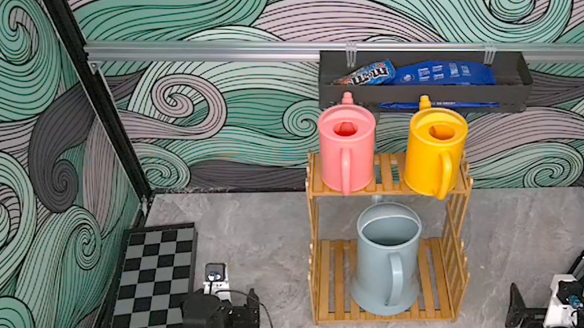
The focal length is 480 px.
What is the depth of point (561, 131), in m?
1.146
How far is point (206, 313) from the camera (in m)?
0.734
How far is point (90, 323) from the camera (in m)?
1.034
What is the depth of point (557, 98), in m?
1.072
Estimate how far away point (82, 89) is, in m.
1.013
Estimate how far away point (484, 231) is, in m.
1.160
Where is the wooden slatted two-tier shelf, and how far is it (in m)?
(444, 269), 1.055 m
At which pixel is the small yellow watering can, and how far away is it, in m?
(435, 137), 0.759 m
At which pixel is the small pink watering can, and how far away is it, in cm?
(347, 134), 76.6 cm
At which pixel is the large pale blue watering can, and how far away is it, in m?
(389, 240), 0.846 m
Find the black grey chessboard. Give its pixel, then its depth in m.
(159, 259), 1.054 m
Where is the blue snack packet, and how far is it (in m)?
(480, 73), 0.940 m
